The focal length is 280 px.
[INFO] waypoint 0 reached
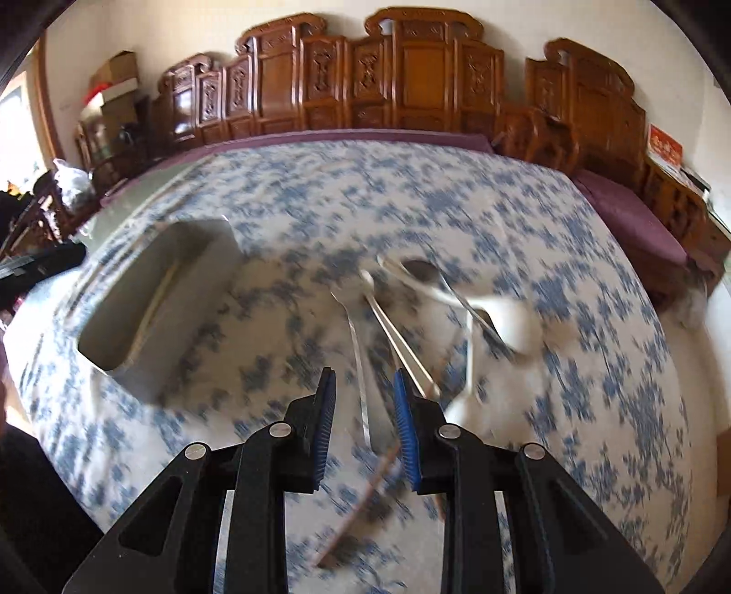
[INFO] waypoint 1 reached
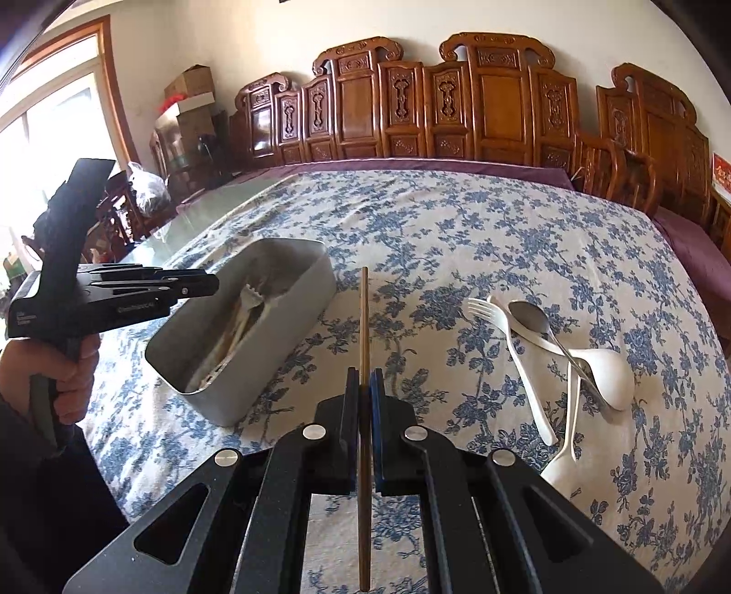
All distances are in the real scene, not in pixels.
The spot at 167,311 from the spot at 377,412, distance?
My estimate is 143 millimeters.
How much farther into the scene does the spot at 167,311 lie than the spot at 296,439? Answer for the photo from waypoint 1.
By about 72 millimeters.
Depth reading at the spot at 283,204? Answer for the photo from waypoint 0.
Close to 387 millimeters.
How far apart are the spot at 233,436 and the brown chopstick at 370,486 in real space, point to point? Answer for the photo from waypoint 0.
Roughly 105 millimeters in a straight line.
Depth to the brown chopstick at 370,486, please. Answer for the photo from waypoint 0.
It's roughly 155 millimeters from the lens.
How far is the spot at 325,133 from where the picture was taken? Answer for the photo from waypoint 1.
Depth: 1308 millimeters.
